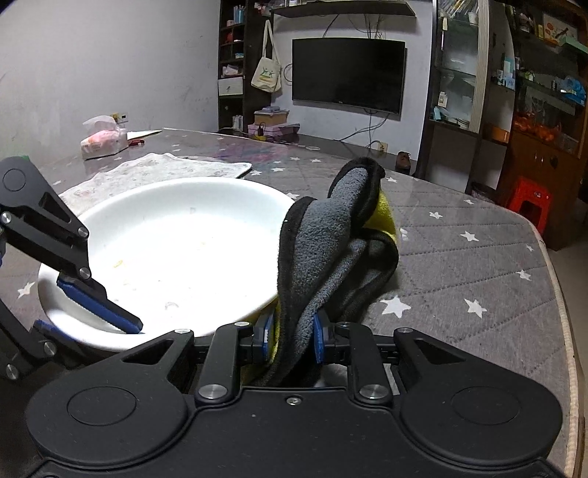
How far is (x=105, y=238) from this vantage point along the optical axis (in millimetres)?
222

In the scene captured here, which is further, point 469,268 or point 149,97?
point 149,97

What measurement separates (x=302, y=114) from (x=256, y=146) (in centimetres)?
209.6

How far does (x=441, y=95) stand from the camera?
54.32 inches

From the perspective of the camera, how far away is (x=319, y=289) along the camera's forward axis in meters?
0.132

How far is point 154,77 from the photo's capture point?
1800 millimetres

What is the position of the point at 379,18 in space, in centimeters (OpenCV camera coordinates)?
(69.7, -182.9, 158.4)

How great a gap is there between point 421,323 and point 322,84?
2.443m

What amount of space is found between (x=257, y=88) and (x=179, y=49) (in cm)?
87.2

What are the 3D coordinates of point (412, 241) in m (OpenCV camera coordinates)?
(0.128, -0.002, 0.278)

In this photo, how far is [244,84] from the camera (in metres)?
2.233

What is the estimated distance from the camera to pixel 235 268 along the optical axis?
0.204 m

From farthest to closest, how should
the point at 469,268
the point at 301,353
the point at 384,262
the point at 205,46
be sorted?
the point at 205,46 > the point at 469,268 > the point at 384,262 > the point at 301,353

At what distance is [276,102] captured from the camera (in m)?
2.509

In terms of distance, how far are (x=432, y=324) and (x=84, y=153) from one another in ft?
2.721

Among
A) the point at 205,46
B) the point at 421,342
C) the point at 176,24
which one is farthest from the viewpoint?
the point at 205,46

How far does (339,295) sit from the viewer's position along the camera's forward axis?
150 millimetres

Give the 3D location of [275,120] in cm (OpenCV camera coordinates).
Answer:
(-17.0, -114.5, 238.1)

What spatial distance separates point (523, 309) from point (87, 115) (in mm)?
2423

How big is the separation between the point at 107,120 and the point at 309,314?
2.541ft

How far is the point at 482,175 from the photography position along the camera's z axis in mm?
1684

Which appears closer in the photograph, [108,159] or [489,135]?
[108,159]

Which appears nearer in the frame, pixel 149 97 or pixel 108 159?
pixel 108 159
